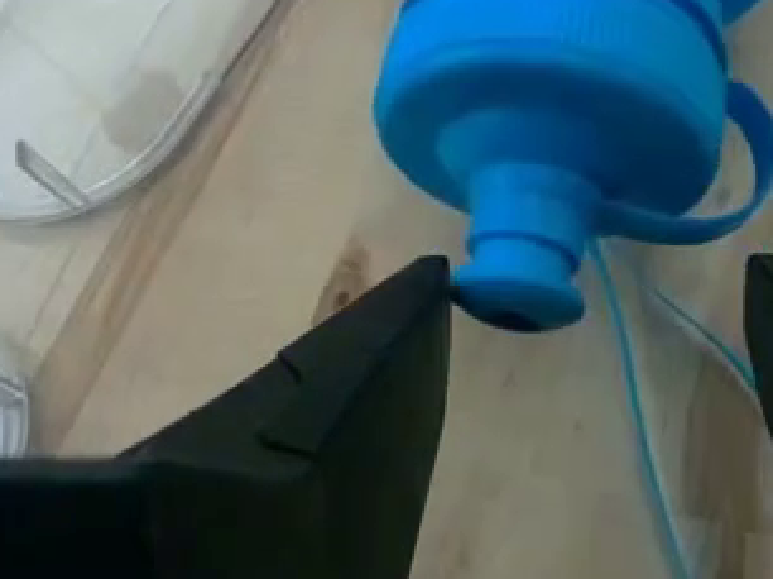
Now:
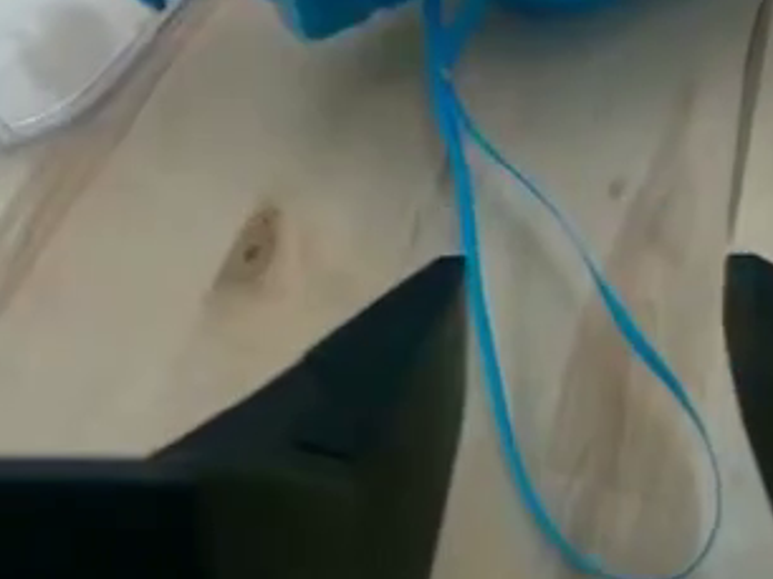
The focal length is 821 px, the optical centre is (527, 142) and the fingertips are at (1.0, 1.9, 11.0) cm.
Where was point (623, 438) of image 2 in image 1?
[760, 482]
